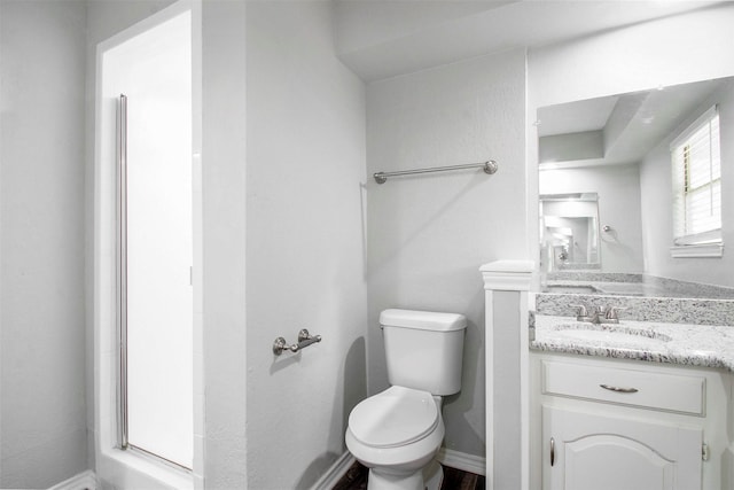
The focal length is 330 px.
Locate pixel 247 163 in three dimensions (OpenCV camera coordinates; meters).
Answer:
(-0.42, -0.29, 1.17)

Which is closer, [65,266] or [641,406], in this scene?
[641,406]

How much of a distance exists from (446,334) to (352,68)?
1.52 m

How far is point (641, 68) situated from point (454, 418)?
1.94 meters

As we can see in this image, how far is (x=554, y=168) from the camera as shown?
1706mm

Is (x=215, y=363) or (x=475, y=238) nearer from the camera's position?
(x=215, y=363)

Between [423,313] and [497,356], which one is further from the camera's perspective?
[423,313]

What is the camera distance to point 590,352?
1173 mm

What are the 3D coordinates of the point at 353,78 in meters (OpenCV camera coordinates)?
(-0.08, -0.95, 1.89)

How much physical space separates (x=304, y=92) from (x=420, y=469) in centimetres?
171

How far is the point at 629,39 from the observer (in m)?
1.51

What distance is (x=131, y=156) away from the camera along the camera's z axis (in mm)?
1683

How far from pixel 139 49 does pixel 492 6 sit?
5.24ft

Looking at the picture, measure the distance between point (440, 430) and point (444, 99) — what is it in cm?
166

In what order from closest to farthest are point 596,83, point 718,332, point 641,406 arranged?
1. point 641,406
2. point 718,332
3. point 596,83

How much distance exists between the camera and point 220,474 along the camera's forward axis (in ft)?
3.95

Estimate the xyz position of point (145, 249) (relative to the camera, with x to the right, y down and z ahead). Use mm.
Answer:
(-1155, 24, 1719)

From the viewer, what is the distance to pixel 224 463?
3.92ft

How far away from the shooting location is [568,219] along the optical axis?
169 cm

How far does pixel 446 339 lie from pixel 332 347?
0.57m

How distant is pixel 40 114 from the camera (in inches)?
57.1

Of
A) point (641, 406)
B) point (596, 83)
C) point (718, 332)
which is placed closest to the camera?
point (641, 406)

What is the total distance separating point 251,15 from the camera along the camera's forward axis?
3.91ft
